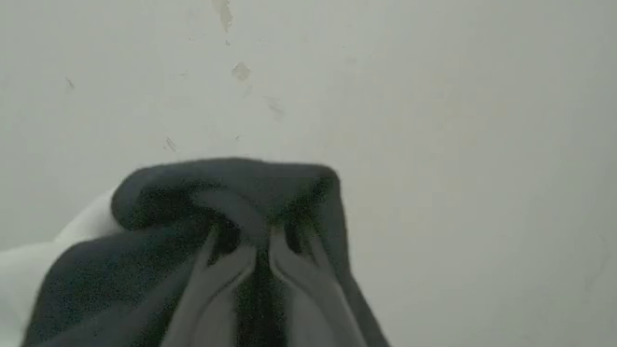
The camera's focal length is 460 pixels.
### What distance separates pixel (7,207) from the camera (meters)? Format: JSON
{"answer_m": 0.464}

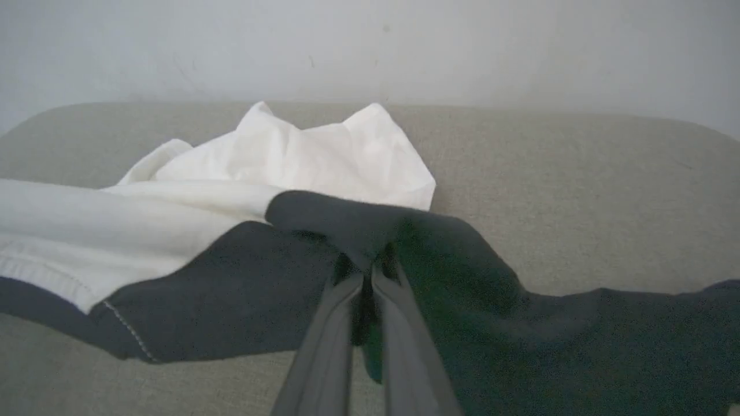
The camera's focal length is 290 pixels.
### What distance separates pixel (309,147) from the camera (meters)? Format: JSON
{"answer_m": 0.248}

